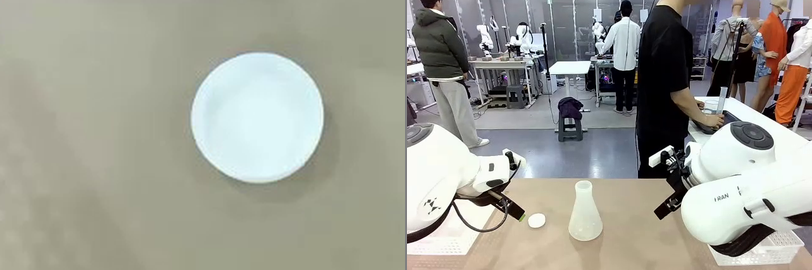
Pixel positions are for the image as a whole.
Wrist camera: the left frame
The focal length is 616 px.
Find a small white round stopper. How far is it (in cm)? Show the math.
Location: (257, 118)
Edge pixels: (191, 118), (324, 118)
Span in the image = 324 − 191 = 133 px
Real span ≈ 5.4 cm
Depth = focal length × real span / span in the image = 616 × 5.4 / 133 = 25.0 cm
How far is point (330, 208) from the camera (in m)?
0.249
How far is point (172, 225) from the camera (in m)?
0.255
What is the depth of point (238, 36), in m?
0.262
